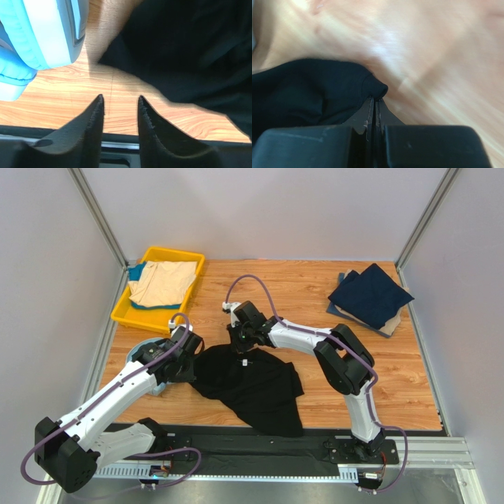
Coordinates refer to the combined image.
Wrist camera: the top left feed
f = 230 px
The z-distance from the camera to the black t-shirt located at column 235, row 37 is 22.8 cm.
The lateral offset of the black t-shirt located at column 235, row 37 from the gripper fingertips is 11.6 cm to the right.
